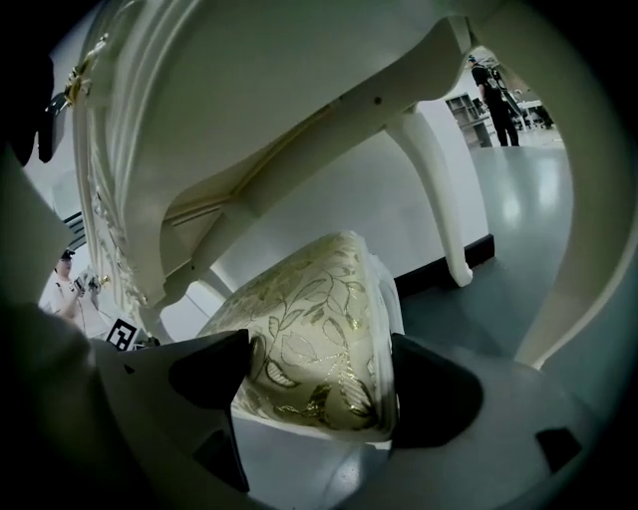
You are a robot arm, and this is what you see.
how far away is point (404, 142) from the camera in this shot About 25.7 cm.
Between point (321, 137) and point (367, 203), which is further from where the shot was taken? Point (367, 203).
Distance from camera: which is greater, point (358, 127) or point (339, 172)? Point (339, 172).
Distance of point (367, 203) relative to point (321, 137)? About 21.7 cm.
quick q: point (263, 190) farther from cam than point (344, 140)? Yes.
